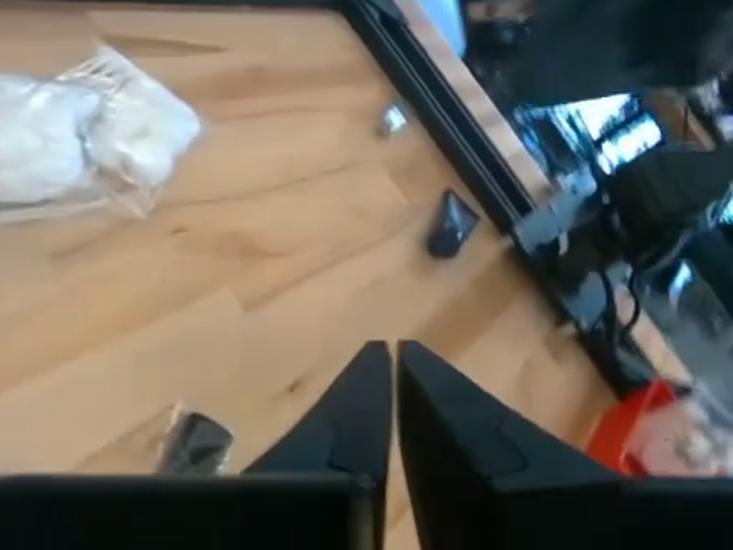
What is the distance between the camera and pixel (700, 123)?

Looks like 156.1 cm.

What is the distance between pixel (700, 123) and pixel (89, 228), measured point to point?

Roughly 172.9 cm.

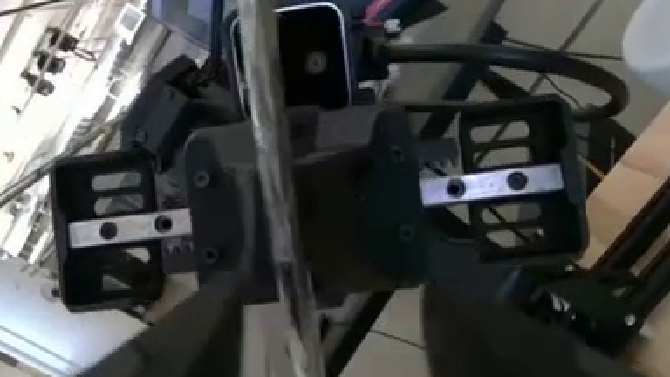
What is the distance between the camera and pixel (608, 143)?

Looks like 175.9 cm.

What is the distance between pixel (154, 105) and pixel (177, 243), measured point to point?

Roughly 10.4 cm.

